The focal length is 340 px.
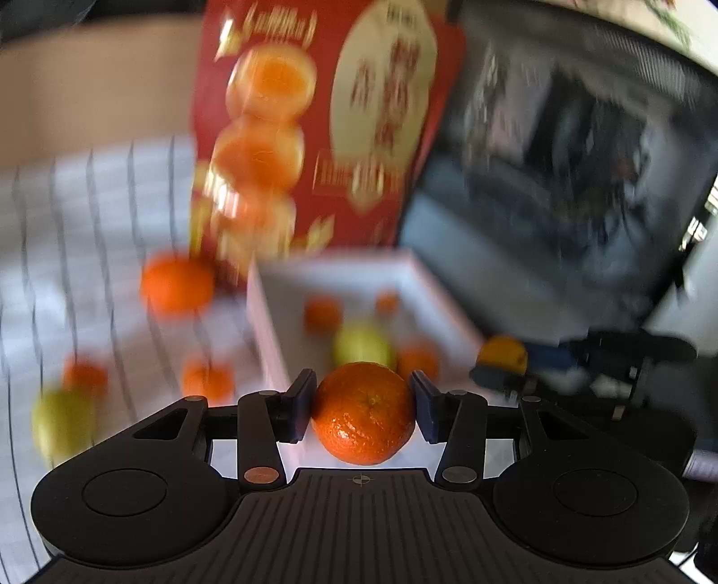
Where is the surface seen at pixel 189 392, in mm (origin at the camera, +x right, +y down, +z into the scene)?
(-135, 76, 237)

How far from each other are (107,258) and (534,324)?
46.2cm

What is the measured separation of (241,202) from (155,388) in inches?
7.59

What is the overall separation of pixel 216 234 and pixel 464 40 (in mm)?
356

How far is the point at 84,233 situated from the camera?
266 mm

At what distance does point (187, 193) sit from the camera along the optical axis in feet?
1.10

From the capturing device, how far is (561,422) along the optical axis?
7.5cm

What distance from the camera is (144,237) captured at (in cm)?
32.1

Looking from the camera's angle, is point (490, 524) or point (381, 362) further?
point (381, 362)

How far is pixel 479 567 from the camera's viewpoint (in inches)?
1.44

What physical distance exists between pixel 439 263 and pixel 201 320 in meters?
0.30

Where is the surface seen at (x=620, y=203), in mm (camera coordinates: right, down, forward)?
(350, -125, 338)

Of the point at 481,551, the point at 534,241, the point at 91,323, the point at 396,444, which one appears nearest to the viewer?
the point at 481,551

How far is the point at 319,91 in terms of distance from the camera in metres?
0.26

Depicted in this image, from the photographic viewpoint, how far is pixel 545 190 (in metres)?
0.33

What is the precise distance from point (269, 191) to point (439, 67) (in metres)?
0.23

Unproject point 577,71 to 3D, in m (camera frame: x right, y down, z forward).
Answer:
(0.307, -0.317, 0.316)

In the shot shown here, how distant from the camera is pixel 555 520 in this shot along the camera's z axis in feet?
0.14

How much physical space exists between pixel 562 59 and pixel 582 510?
542 millimetres

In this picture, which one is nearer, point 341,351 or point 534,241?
point 341,351

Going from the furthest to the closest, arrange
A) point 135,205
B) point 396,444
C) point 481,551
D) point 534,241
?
1. point 534,241
2. point 135,205
3. point 396,444
4. point 481,551

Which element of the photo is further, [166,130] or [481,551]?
[166,130]

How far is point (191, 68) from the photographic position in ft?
0.83
